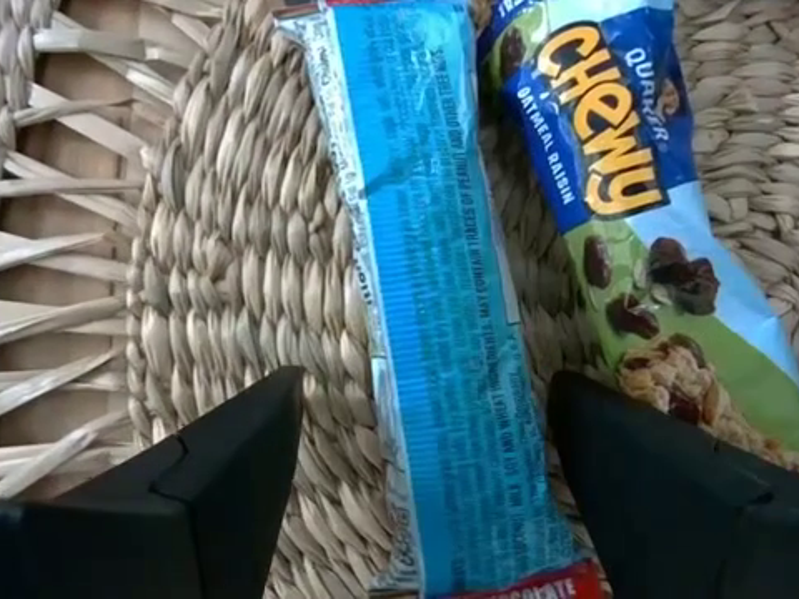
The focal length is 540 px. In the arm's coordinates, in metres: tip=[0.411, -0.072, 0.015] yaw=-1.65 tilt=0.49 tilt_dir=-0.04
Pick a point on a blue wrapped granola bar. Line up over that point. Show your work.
Blue wrapped granola bar: at (426, 316)
Going straight down, the gripper lands at: (439, 398)
Offset right in the picture ≈ -0.002 m
Offset up in the picture ≈ 0.015 m
Picture right, in the arm's axes = (cos(yaw), sin(yaw)) = (cos(-1.65), sin(-1.65)) = (-0.079, -0.997)
Picture up, in the arm's axes = (-sin(yaw), cos(yaw)) = (0.997, -0.079)
Move = offset right * picture right + offset up * picture up = -0.002 * (-0.079, -0.997) + 0.015 * (0.997, -0.079) = (0.015, 0.001) m
Goal = tip + move = (0.411, -0.072) + (0.015, 0.001) = (0.426, -0.071) m
Length of the move = sqrt(0.015^2 + 0.001^2) = 0.015 m
Lined up already (within 0.02 m)? 0.015 < 0.02, so yes
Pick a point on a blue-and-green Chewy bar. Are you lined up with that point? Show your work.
Blue-and-green Chewy bar: at (626, 218)
Going straight down, the gripper lands at: (439, 398)
Offset right in the picture ≈ 0.032 m
Offset up in the picture ≈ 0.031 m
Picture right, in the arm's axes = (cos(yaw), sin(yaw)) = (cos(-1.65), sin(-1.65)) = (-0.079, -0.997)
Picture up, in the arm's axes = (-sin(yaw), cos(yaw)) = (0.997, -0.079)
Move = offset right * picture right + offset up * picture up = 0.032 * (-0.079, -0.997) + 0.031 * (0.997, -0.079) = (0.028, -0.034) m
Goal = tip + move = (0.411, -0.072) + (0.028, -0.034) = (0.439, -0.106) m
Length of the move = sqrt(0.028^2 + (-0.034)^2) = 0.044 m
Lined up (within 0.02 m)? 0.044 >= 0.02, so no
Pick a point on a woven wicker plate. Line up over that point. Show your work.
Woven wicker plate: at (210, 218)
Going straight down, the gripper lands at: (439, 398)
Offset right in the picture ≈ -0.051 m
Offset up in the picture ≈ 0.041 m
Picture right, in the arm's axes = (cos(yaw), sin(yaw)) = (cos(-1.65), sin(-1.65)) = (-0.079, -0.997)
Picture up, in the arm's axes = (-sin(yaw), cos(yaw)) = (0.997, -0.079)
Move = offset right * picture right + offset up * picture up = -0.051 * (-0.079, -0.997) + 0.041 * (0.997, -0.079) = (0.045, 0.048) m
Goal = tip + move = (0.411, -0.072) + (0.045, 0.048) = (0.456, -0.024) m
Length of the move = sqrt(0.045^2 + 0.048^2) = 0.066 m
Lined up already (within 0.02 m)? 0.066 >= 0.02, so no
